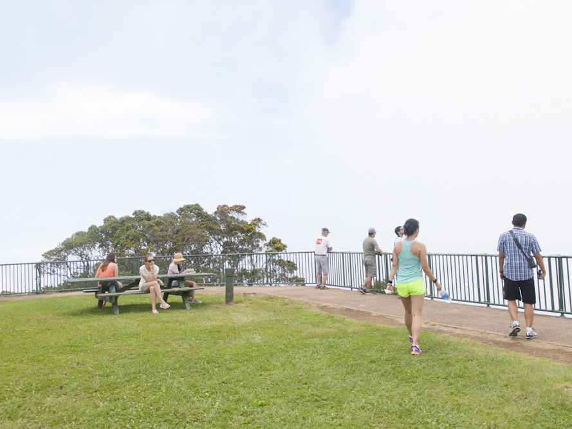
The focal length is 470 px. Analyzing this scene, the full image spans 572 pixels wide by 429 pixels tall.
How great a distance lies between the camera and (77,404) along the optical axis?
4.86 meters

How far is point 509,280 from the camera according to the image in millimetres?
7565

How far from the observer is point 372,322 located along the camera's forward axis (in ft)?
29.4

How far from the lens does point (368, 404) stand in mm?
4672

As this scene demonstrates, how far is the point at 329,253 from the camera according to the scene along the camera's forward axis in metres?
16.0

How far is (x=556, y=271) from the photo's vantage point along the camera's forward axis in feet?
31.8

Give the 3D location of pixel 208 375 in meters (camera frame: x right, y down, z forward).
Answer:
(-0.91, 1.92, 5.62)

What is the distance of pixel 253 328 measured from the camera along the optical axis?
837 centimetres

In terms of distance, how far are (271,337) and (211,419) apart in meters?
3.10

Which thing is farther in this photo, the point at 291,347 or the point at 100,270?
the point at 100,270

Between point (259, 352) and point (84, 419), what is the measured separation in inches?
101

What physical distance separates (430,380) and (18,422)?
4.23 metres

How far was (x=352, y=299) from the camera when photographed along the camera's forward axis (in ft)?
41.4

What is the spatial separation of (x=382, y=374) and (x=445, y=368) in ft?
2.65

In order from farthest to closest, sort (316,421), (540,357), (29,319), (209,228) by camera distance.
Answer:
1. (209,228)
2. (29,319)
3. (540,357)
4. (316,421)

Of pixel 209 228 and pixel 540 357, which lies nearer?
pixel 540 357

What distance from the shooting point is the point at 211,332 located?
8053 millimetres

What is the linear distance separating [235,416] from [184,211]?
88.1 feet

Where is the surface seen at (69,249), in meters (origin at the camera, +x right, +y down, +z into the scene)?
(-14.49, 2.34, 31.77)

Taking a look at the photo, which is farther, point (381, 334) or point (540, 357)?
point (381, 334)

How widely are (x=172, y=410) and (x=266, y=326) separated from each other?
3960 mm

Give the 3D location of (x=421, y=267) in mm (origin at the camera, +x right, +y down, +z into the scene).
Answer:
(1814, 717, 6341)

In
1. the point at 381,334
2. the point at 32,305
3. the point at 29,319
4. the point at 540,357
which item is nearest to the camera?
the point at 540,357
